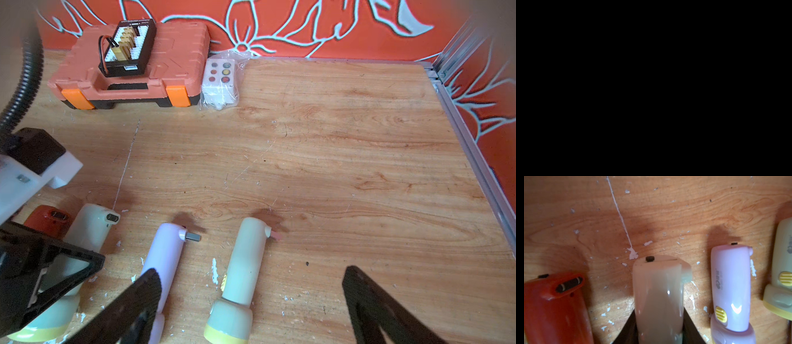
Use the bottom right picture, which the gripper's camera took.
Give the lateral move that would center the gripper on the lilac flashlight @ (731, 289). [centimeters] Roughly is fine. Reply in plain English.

Relative to the jaws, the side-to-side position of the lilac flashlight @ (731, 289) is 8 centimeters right.

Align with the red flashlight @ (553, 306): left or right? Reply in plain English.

With respect to the fingers, the red flashlight @ (553, 306) is located on the left.

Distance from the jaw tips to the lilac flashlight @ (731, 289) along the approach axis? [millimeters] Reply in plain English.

The gripper's remaining advance to be level with the lilac flashlight @ (731, 289) is 13 millimeters.

